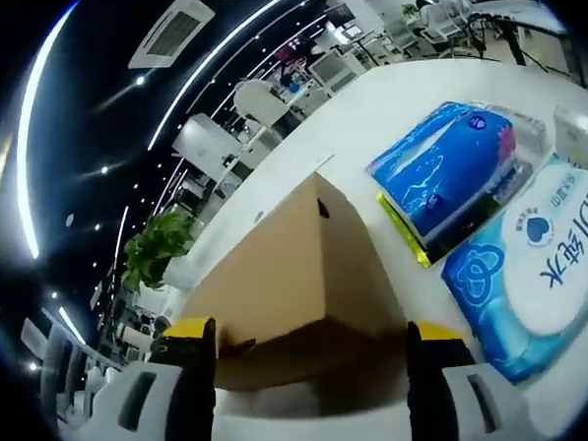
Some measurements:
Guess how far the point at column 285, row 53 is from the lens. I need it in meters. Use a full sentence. From the viewpoint of this photo, the point at column 285, row 53 is 2.331 meters away.
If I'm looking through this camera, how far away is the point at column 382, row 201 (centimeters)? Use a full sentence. The point at column 382, row 201 sits 22.9 centimeters from the camera.
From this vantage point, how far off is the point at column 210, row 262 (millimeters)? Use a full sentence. Looking through the camera, the point at column 210, row 262 is about 683 millimeters away.
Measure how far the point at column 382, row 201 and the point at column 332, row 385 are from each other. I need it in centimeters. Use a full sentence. The Euclidean distance from the point at column 382, row 201 to the point at column 332, row 385 measures 20.6 centimeters.
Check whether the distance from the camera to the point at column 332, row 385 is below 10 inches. Yes.
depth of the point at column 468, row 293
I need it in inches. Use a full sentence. In camera coordinates, the point at column 468, row 293 has a depth of 3.0 inches.
